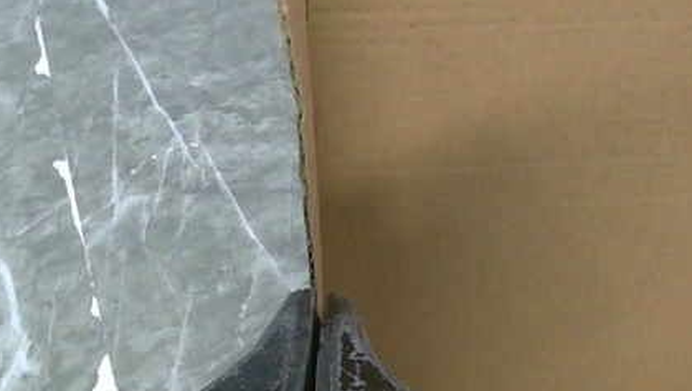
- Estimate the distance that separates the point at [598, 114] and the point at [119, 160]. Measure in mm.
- approximately 248 millimeters
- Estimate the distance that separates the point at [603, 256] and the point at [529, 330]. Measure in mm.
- approximately 31 millimeters
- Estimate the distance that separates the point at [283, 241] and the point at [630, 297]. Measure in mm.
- approximately 170 millimeters
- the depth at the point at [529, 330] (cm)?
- approximately 21.2 centimeters
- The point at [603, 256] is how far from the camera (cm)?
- approximately 20.8 centimeters
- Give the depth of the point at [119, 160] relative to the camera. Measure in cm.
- approximately 36.1 centimeters
